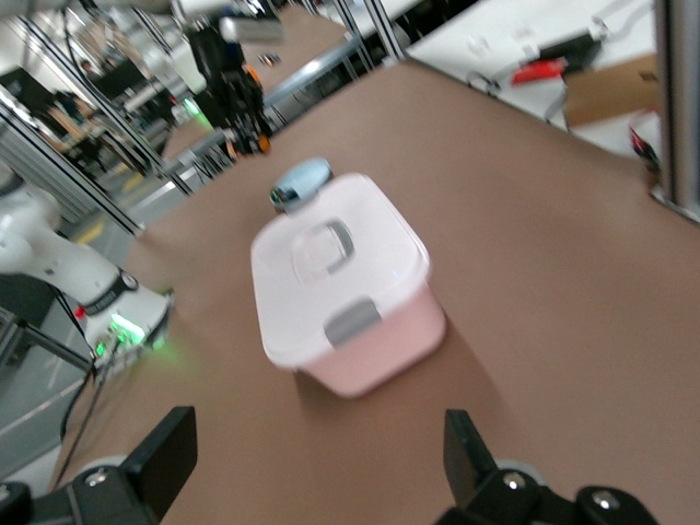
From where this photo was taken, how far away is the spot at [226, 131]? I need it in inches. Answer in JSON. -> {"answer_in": 24.8}
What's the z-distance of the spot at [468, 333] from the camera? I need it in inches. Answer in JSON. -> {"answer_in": 22.6}
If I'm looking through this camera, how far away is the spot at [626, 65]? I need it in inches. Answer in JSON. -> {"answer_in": 30.0}
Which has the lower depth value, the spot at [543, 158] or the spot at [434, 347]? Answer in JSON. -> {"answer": "spot at [434, 347]"}
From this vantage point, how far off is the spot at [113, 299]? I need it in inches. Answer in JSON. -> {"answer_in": 37.8}
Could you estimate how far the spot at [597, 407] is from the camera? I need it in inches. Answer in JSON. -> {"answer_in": 17.2}
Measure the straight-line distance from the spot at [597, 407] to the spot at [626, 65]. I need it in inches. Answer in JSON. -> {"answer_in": 25.7}
